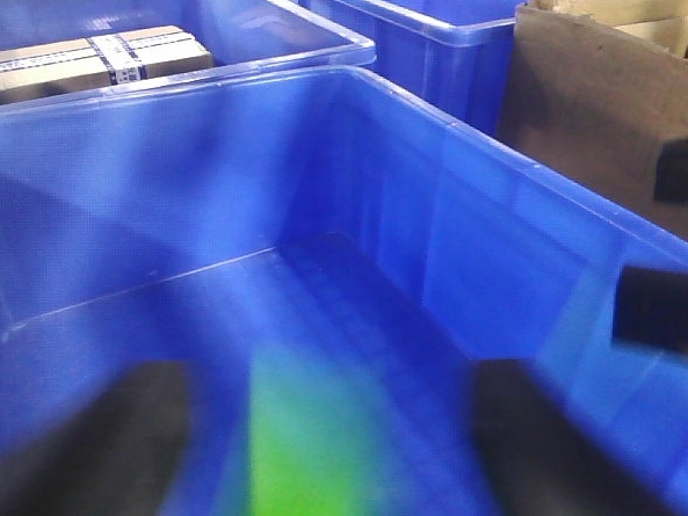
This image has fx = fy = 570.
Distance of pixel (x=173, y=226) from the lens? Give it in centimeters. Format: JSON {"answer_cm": 43.6}
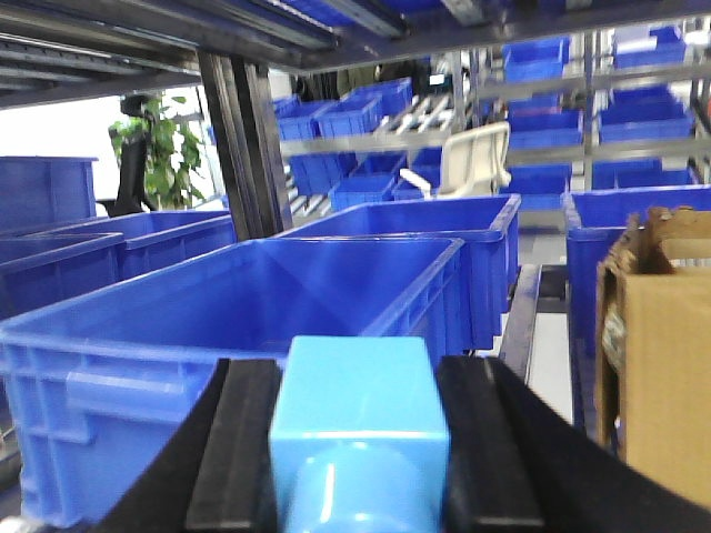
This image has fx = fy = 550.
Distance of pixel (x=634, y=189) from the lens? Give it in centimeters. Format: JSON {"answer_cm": 99.8}
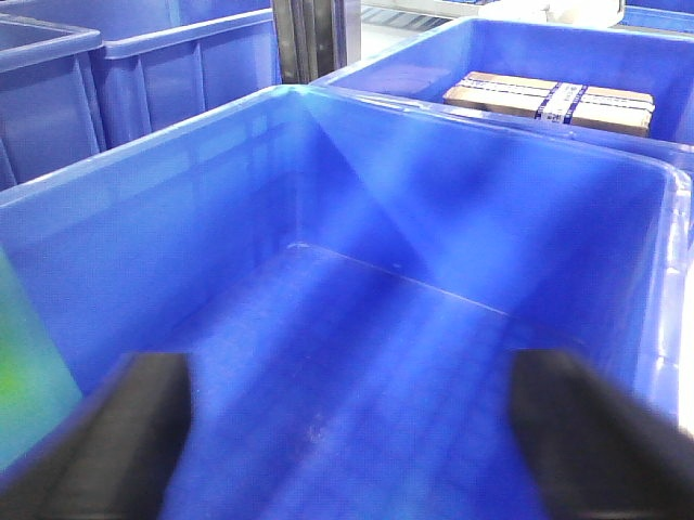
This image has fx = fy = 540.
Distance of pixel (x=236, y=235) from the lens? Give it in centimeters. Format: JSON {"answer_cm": 45.0}
